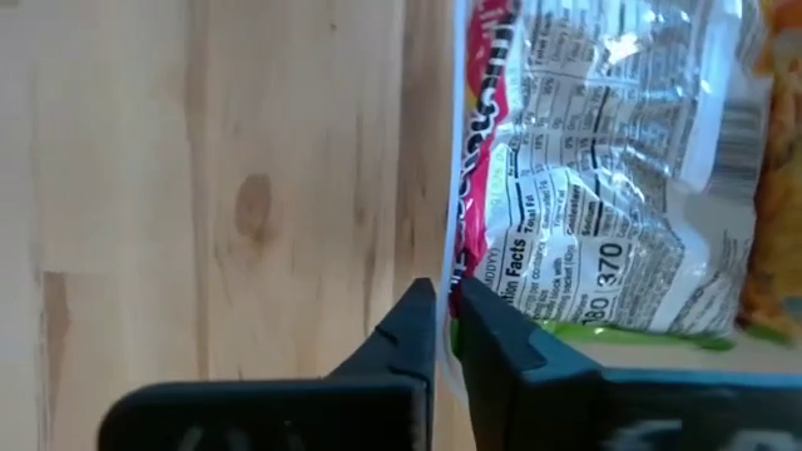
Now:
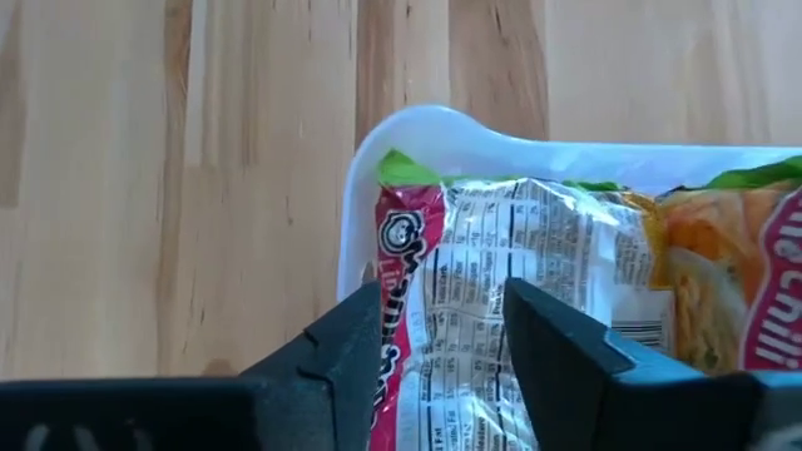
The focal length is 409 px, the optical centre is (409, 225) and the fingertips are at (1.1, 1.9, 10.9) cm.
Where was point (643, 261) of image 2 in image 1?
[755, 36]
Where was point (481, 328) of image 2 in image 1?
[581, 94]
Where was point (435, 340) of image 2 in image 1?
[526, 110]
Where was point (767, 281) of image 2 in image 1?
out of view
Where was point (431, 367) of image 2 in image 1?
[519, 142]
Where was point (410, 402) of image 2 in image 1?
[498, 176]
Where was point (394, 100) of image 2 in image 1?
out of view
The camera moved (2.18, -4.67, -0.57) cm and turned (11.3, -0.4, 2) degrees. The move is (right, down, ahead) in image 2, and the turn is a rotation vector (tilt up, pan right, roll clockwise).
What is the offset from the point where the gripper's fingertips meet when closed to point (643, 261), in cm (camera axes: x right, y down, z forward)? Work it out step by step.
In image 1: (755, 36)
Lens distortion: small
Without the rotation = (755, 36) rotated by (-11.3, 0.4, -2) degrees = (731, 115)
Disparity in y = 115 - 261 = -146 px
Pixels from centre = 115 - 225 = -110 px
Depth = (focal length * move down - pixels from centre * move ahead) / disparity = (409 * (-4.67) - (-110) * (-0.57)) / (-146) = (-1910.03 - 62.7) / (-146) = -1972.73 / (-146) = 13.5 cm
Right of the camera = (x - centre x) * depth / focal length = (643 - 409) * 13.5 / 409 = 7.7 cm
Down from the camera = (y - centre y) * depth / focal length = (261 - 225) * 13.5 / 409 = 1.2 cm
From the fingertips = (right, down, depth) - fingertips = (7.7, 1.2, 13.5) - (1.1, 1.9, 10.9) = (6.6, -0.7, 2.6) cm
Would the fingertips close on that exact spot? no
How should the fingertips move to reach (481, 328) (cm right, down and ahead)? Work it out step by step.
In image 1: (581, 94)
Lens distortion: small
Without the rotation = (581, 94) rotated by (-11.3, 0.4, -2) degrees = (574, 173)
Disparity in y = 173 - 328 = -155 px
Pixels from centre = 173 - 225 = -52 px
Depth = (focal length * move down - pixels from centre * move ahead) / disparity = (409 * (-4.67) - (-52) * (-0.57)) / (-155) = (-1910.03 - 29.64) / (-155) = -1939.67 / (-155) = 12.5 cm
Right of the camera = (x - centre x) * depth / focal length = (481 - 409) * 12.5 / 409 = 2.2 cm
Down from the camera = (y - centre y) * depth / focal length = (328 - 225) * 12.5 / 409 = 3.1 cm
From the fingertips = (right, down, depth) - fingertips = (2.2, 3.1, 12.5) - (1.1, 1.9, 10.9) = (1.1, 1.2, 1.6) cm
Would the fingertips close on that exact spot? no
